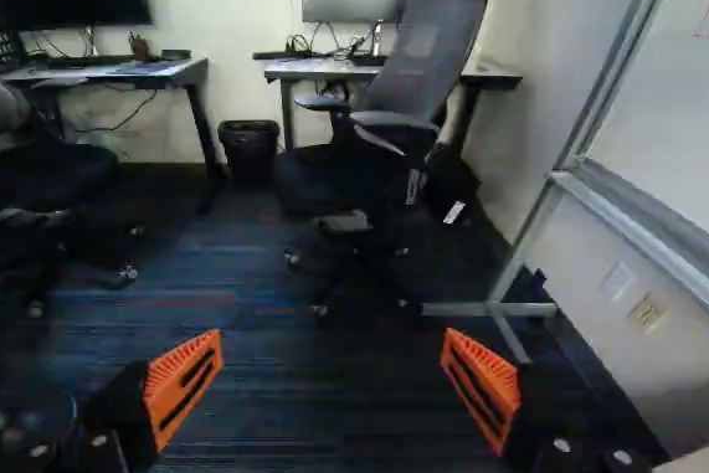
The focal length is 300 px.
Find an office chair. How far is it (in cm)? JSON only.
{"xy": [414, 71], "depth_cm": 91.8}
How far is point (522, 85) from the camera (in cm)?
142.2
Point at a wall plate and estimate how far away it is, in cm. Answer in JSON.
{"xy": [648, 314], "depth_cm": 83.1}
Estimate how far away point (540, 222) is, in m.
0.89
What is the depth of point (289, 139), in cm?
200.0
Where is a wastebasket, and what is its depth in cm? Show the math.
Position in the image: (250, 153)
Edge pixels: (248, 121), (248, 186)
Size in the image = 186 - 121 = 65 px
Actual size: about 41.7 cm
Depth = focal length * actual size / size in the image = 300 * 41.7 / 65 = 192.5 cm
